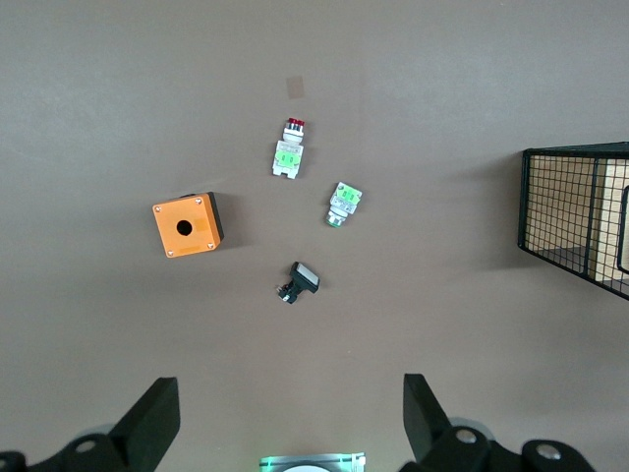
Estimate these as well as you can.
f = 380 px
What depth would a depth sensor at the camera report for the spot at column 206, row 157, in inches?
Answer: 22.3 inches
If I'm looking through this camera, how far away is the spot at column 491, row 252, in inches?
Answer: 24.2 inches
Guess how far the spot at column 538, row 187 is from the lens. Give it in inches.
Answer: 22.0 inches
